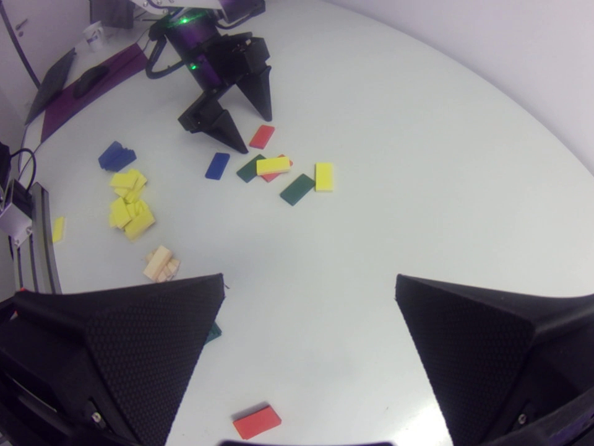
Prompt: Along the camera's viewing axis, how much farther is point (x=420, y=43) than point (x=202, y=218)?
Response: My estimate is 207mm.

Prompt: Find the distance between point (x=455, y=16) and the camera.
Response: It's 433mm away.

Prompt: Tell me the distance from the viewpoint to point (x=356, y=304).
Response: Estimated at 276mm.

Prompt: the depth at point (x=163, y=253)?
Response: Point (x=163, y=253) sits about 295mm away.

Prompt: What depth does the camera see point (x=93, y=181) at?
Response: 378mm or so.

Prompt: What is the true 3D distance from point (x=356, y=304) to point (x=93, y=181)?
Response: About 439mm, straight-line.

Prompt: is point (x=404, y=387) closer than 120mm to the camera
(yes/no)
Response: no

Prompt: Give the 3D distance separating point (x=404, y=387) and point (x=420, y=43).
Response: Around 704mm, point to point.

